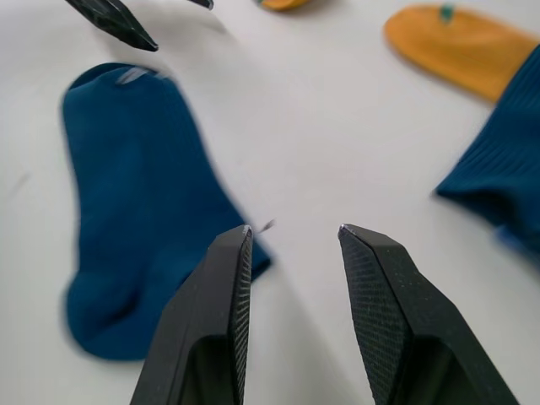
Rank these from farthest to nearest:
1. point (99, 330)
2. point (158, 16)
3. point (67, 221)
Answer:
1. point (158, 16)
2. point (67, 221)
3. point (99, 330)

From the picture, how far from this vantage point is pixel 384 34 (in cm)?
24.0

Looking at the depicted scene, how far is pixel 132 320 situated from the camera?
13.9 cm

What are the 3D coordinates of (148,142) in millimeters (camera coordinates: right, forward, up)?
(-71, 195, 36)

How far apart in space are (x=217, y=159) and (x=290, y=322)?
99 mm

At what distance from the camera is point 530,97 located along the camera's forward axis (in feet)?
0.608

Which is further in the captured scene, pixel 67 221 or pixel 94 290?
pixel 67 221

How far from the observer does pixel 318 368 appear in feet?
0.404

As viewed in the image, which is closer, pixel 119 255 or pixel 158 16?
pixel 119 255

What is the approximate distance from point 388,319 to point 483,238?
0.113 metres

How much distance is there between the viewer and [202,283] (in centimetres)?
6.9

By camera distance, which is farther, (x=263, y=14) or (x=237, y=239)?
(x=263, y=14)

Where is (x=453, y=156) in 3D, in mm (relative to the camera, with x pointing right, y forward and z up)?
(100, 176, 25)

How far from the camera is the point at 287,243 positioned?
0.157 metres

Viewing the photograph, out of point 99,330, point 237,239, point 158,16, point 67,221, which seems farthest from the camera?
point 158,16

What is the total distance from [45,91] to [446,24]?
0.971 ft

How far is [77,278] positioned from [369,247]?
5.48 inches

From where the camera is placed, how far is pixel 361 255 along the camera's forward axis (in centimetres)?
8.3

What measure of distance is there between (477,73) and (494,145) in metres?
0.058

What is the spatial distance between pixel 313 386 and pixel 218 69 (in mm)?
204

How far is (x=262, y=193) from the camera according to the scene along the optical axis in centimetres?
17.4

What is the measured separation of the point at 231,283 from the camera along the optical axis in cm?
6.8

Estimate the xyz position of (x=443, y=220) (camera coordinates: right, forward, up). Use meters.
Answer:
(0.084, 0.157, -0.009)
